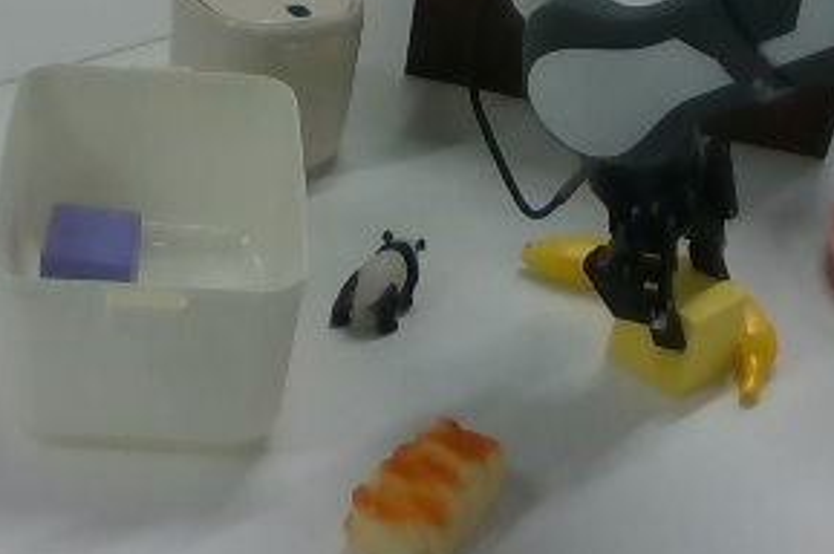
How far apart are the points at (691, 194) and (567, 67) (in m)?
0.26
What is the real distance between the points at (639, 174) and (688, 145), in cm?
3.5
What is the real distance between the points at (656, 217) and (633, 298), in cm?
5.2
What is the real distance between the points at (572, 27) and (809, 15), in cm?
13.0
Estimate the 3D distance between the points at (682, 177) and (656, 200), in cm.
2.1
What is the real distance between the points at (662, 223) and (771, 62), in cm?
29.4
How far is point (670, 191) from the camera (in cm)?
105.7
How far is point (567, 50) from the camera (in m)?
0.87
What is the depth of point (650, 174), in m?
1.05
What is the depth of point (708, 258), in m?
1.15
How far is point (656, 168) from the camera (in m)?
1.05
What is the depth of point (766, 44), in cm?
79.9
